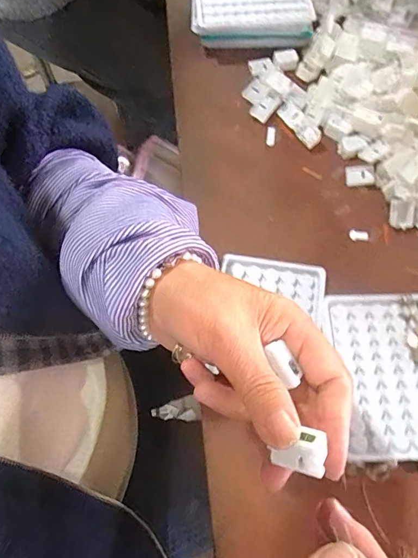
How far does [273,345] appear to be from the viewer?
0.228m

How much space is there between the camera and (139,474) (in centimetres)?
50.7

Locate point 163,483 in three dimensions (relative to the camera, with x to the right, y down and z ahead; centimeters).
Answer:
(-5.6, 25.2, 50.3)

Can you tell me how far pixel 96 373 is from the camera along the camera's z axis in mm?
378

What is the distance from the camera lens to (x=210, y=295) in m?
0.231

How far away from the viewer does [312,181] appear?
425mm

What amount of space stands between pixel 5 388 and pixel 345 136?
38.9cm

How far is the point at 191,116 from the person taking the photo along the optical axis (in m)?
0.467

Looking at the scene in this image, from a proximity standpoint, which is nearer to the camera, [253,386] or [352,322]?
[253,386]

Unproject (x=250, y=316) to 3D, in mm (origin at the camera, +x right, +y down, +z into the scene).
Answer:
(23, 21, 227)

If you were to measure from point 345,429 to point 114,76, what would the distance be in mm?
867

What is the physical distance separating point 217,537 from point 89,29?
0.885m

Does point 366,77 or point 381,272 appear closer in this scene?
point 381,272

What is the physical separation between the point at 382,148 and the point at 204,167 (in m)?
0.179

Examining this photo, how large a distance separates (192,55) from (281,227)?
10.13 inches

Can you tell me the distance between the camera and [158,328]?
0.842 feet

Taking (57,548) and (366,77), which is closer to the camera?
(57,548)

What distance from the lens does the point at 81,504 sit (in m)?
0.307

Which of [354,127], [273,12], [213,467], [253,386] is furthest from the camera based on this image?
[273,12]

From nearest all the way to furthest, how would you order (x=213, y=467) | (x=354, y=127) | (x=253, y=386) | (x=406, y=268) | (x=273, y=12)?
(x=253, y=386)
(x=213, y=467)
(x=406, y=268)
(x=354, y=127)
(x=273, y=12)

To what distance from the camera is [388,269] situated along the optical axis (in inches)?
15.10

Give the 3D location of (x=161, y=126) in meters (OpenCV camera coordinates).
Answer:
(-0.103, -0.333, 0.912)

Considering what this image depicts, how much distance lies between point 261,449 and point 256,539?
0.062m
